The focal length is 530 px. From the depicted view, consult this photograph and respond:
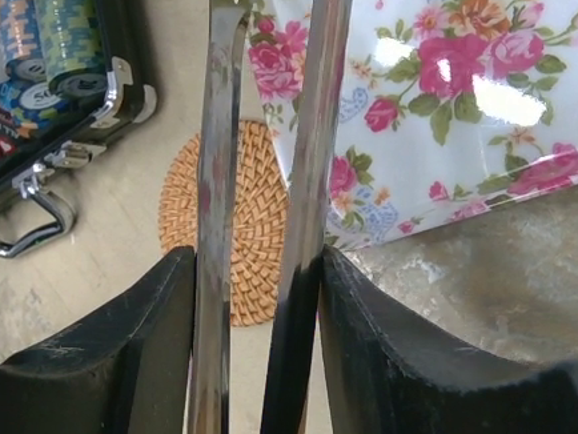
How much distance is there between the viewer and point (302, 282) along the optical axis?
0.426 feet

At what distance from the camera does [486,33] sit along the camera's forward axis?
0.588 ft

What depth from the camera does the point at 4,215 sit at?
1.277ft

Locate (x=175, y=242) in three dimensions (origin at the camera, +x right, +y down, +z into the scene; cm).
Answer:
(-5.9, 1.3, 27.0)

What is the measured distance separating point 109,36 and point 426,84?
162 mm

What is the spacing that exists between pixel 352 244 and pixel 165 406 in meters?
0.115

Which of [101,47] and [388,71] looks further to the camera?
[101,47]

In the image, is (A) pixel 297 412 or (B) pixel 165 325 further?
(A) pixel 297 412

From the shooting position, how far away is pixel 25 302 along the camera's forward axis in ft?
1.227

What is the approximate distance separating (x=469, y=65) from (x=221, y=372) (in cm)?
13.1

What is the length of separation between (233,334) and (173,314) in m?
0.156

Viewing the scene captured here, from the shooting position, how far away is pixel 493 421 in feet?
0.149

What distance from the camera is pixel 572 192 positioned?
0.555 feet

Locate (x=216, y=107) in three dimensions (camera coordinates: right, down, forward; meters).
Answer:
(-0.022, -0.033, 0.154)

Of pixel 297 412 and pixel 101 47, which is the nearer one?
pixel 297 412

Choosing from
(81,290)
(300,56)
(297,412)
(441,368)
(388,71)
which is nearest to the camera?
(441,368)

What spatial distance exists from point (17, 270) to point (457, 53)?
0.340 meters

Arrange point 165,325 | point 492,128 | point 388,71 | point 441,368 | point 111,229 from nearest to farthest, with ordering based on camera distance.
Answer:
1. point 441,368
2. point 165,325
3. point 492,128
4. point 388,71
5. point 111,229

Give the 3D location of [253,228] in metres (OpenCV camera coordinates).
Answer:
(-0.016, 0.005, 0.238)

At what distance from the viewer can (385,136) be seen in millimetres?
202

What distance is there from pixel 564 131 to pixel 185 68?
0.182m

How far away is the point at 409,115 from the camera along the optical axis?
196 millimetres

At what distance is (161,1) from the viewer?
0.917 ft
